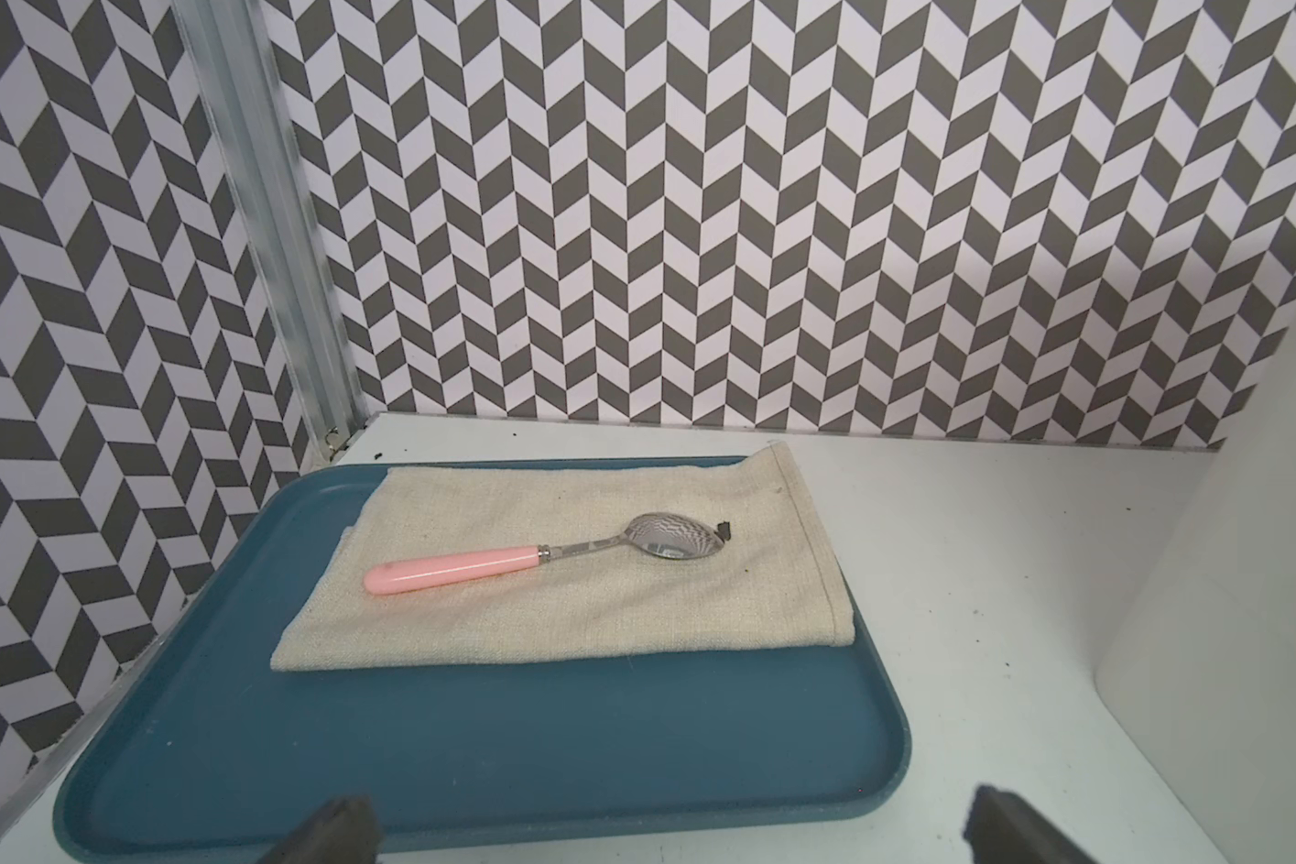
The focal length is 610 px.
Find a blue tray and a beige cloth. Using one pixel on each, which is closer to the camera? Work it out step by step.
Blue tray: at (492, 753), depth ~ 24.5 cm
Beige cloth: at (620, 600), depth ~ 29.5 cm
Depths: 24.5 < 29.5
Closer to the camera: blue tray
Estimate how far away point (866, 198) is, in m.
0.428
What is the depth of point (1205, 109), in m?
0.391
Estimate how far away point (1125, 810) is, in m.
0.234
